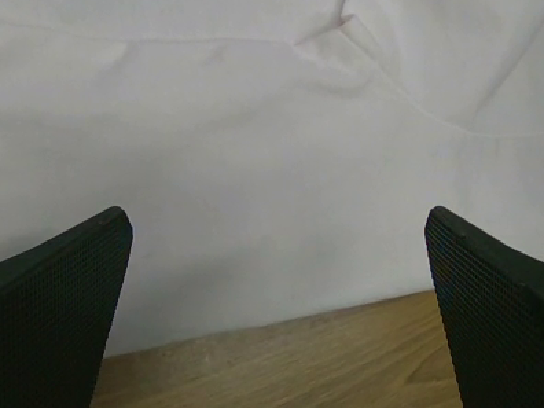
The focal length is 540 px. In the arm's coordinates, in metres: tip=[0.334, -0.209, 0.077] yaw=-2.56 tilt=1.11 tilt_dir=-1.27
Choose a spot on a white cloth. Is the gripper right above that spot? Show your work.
White cloth: at (99, 6)
Going straight down, the gripper lands at: (202, 227)
Error right in the image: about -0.041 m
Error up in the image: about 0.077 m
Image right, in the arm's axes = (cos(yaw), sin(yaw)) = (cos(-2.56), sin(-2.56)) = (-0.836, -0.549)
Image up, in the arm's axes = (-sin(yaw), cos(yaw)) = (0.549, -0.836)
Move = error right * image right + error up * image up = -0.041 * (-0.836, -0.549) + 0.077 * (0.549, -0.836) = (0.077, -0.042) m
Target = tip + move = (0.334, -0.209) + (0.077, -0.042) = (0.411, -0.251) m
Length of the move = sqrt(0.077^2 + (-0.042)^2) = 0.088 m
Lined up (within 0.02 m)? 0.088 >= 0.02, so no
